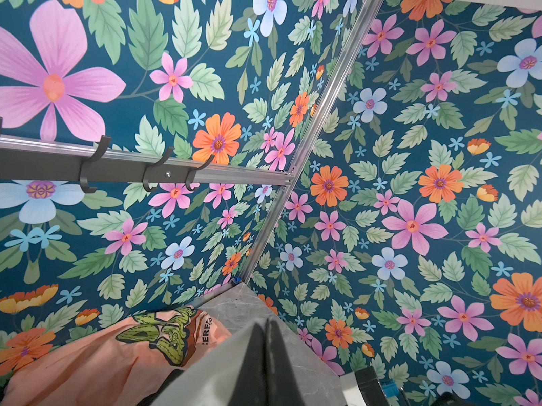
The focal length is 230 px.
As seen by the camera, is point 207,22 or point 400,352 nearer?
point 207,22

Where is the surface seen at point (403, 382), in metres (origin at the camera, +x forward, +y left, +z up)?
(0.635, -0.374, -0.473)

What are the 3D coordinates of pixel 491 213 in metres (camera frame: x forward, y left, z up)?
(0.519, -0.500, -0.022)

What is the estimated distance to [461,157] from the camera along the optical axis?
541 millimetres

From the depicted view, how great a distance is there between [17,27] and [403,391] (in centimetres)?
98.1

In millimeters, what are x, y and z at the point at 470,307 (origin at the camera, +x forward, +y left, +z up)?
(551, -483, -237)

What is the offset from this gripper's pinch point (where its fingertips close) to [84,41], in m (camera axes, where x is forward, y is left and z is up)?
(0.139, 0.191, 0.209)

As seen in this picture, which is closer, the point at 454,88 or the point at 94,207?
the point at 94,207

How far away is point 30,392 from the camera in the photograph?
0.338 metres

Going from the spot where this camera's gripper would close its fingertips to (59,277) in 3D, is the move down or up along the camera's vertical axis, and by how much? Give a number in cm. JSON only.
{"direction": "down", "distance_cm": 5.5}

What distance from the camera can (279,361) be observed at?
69mm

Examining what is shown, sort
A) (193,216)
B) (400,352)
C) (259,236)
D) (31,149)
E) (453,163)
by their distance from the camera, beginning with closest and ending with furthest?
(31,149)
(193,216)
(453,163)
(400,352)
(259,236)

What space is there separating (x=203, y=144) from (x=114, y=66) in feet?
0.584

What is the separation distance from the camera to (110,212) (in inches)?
13.99

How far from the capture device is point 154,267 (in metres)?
0.491

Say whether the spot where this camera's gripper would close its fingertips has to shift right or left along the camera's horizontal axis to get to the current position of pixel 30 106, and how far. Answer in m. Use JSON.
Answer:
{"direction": "left", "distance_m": 0.242}

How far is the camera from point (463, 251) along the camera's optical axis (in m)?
0.550

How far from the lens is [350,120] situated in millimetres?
667

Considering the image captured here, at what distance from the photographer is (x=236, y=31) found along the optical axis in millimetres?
354

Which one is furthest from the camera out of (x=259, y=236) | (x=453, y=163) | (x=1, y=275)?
(x=259, y=236)

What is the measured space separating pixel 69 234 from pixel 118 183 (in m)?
0.095

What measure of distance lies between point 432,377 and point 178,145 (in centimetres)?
81.8

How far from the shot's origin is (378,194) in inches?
25.20

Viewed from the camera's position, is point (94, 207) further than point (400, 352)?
No

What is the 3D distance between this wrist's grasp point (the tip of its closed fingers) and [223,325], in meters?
0.619

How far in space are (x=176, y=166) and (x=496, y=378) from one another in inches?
32.61

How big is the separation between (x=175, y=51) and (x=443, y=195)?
63.6 centimetres
